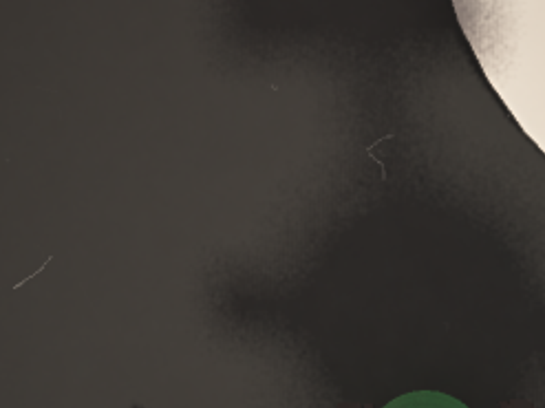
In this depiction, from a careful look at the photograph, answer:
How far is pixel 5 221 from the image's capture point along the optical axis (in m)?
0.220

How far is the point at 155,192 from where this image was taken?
0.199 meters

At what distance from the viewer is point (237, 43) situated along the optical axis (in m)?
0.192

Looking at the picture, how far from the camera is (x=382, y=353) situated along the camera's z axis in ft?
0.571

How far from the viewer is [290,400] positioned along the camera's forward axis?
18.3 centimetres

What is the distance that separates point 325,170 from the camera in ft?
0.595

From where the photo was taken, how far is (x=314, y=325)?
181 mm

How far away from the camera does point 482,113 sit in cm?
16.7
